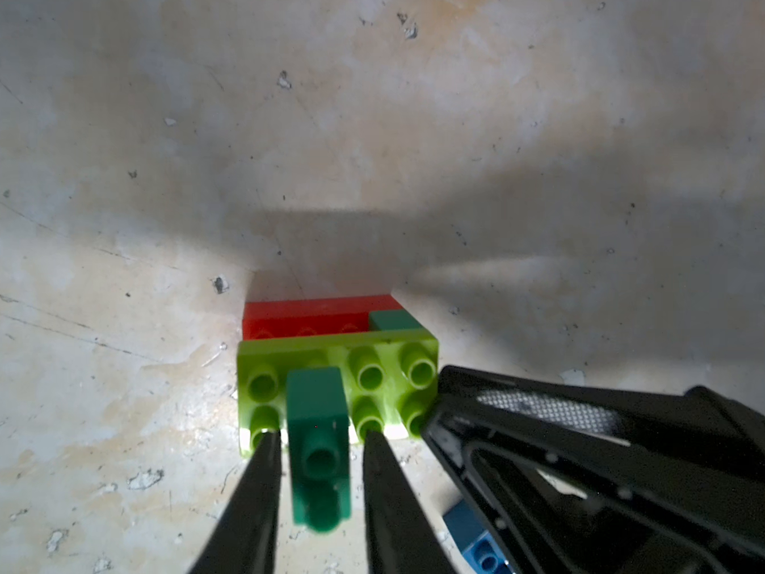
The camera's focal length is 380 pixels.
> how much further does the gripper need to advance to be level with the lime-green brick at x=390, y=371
2.6 cm.
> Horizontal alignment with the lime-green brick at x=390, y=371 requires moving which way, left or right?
Right.
